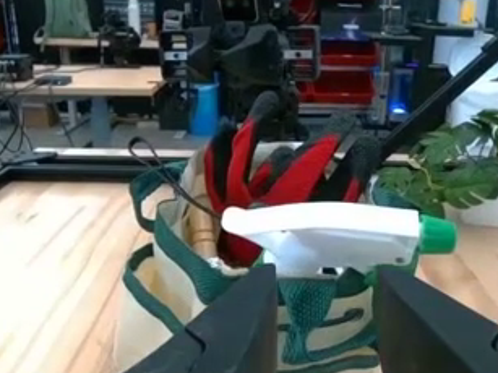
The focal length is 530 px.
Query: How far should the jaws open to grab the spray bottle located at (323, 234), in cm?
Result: 2.8
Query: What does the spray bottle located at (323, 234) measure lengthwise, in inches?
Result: 3.2
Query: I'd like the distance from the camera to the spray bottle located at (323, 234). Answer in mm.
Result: 207
